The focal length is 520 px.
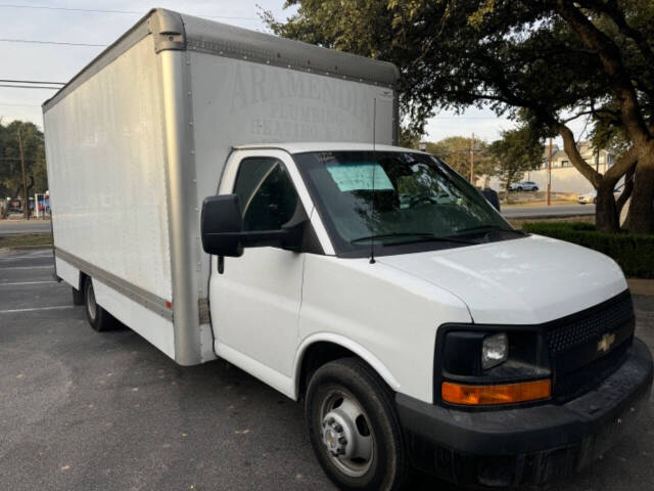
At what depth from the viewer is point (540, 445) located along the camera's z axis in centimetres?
234

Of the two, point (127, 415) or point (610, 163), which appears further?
point (610, 163)

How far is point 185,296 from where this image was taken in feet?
12.9

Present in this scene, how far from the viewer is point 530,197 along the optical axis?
194ft

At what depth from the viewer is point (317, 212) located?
3.14 m

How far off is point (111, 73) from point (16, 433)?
316cm

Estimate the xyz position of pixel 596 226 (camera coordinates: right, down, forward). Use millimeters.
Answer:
(6169, -433, 11914)

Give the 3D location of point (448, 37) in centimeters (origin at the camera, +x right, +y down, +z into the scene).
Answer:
(214, -368, 921)

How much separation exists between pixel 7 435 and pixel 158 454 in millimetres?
1305

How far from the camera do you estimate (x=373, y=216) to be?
10.7 feet

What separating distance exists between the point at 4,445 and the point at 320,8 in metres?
10.9

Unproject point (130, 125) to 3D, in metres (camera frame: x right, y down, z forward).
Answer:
(-1.71, -1.04, 4.52)

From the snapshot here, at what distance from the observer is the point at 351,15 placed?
27.8 ft

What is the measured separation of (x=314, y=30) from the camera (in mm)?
12922

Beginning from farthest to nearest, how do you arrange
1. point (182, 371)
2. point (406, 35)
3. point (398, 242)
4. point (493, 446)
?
point (406, 35) → point (182, 371) → point (398, 242) → point (493, 446)

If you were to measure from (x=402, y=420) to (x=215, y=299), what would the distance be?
1.91 meters

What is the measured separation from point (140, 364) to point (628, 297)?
14.9 feet

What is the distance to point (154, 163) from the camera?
4.12 metres

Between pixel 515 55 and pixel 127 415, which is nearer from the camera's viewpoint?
pixel 127 415

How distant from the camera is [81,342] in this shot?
6332mm

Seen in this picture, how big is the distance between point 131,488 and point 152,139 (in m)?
2.50

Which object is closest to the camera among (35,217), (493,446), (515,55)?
(493,446)
